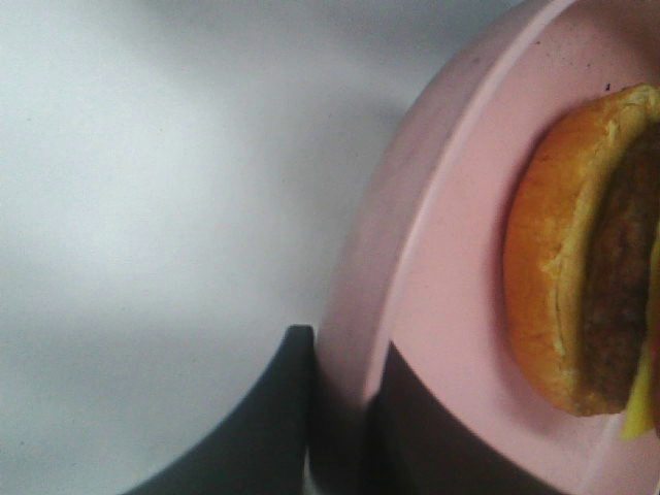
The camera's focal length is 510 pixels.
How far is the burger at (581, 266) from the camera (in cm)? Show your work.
Actual size ≈ 8.4 cm
Edge pixels: (581, 105), (581, 416)
Size in the image = 416 - 105 = 311 px
Depth = focal length · actual size / size in the image = 510 · 8.4 / 311 = 13.8 cm
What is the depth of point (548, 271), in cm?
13.3
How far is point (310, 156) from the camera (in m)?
0.250
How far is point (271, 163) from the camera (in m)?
0.238
